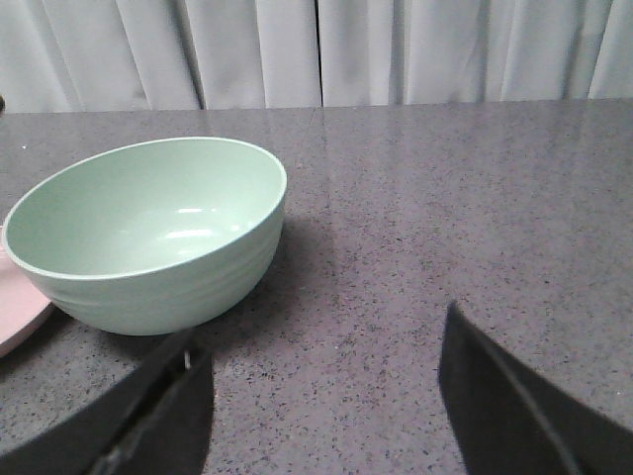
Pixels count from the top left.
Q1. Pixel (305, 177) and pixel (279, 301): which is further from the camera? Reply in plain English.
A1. Pixel (305, 177) is further.

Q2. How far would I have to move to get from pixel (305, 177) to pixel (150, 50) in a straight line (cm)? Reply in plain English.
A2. Looks like 36.1 cm.

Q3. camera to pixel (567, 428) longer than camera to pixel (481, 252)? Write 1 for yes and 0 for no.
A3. 0

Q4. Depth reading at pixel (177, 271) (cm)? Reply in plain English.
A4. 28.6 cm.

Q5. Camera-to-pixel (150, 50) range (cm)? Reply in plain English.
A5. I'd say 74.8 cm.

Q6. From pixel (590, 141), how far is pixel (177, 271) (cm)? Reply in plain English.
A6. Best guess: 53.7 cm.

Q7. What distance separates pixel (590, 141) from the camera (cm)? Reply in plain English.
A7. Around 59.8 cm.

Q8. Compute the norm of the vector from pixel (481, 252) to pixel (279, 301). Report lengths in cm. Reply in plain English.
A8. The distance is about 18.3 cm.

